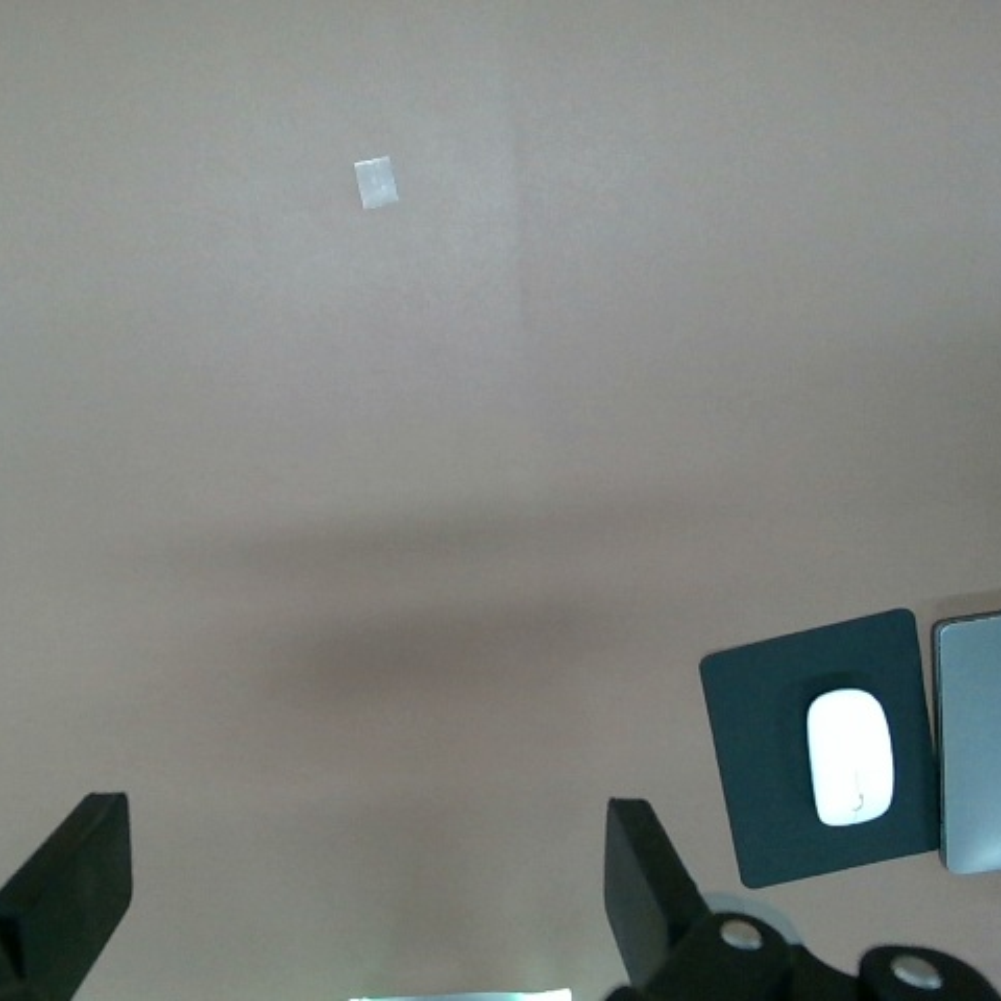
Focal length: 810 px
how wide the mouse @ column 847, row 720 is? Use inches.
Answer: About 2.4 in, judging by the image.
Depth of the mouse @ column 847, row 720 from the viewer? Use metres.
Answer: That's 0.597 m.
